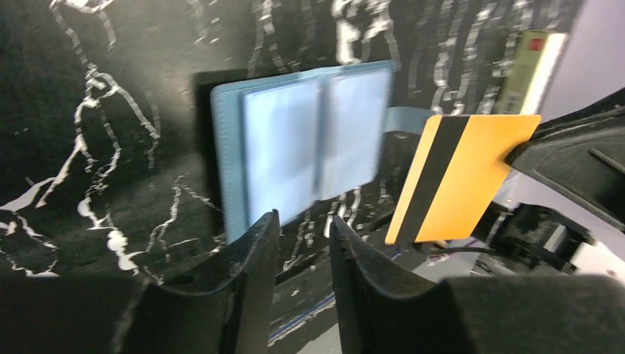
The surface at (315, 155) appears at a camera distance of 8.8 inches.
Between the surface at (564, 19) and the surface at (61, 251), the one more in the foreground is the surface at (61, 251).
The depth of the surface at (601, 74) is 20.7 inches.
